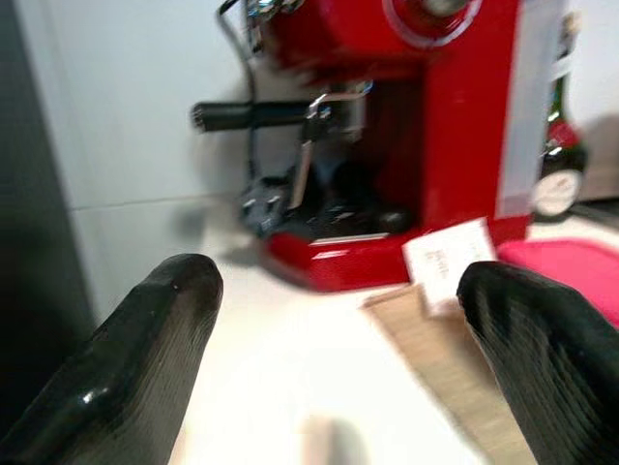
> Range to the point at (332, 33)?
27.5 cm
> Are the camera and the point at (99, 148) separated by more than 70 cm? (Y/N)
N
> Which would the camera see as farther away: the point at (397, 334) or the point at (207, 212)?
the point at (207, 212)
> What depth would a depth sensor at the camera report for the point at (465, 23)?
28.9 cm
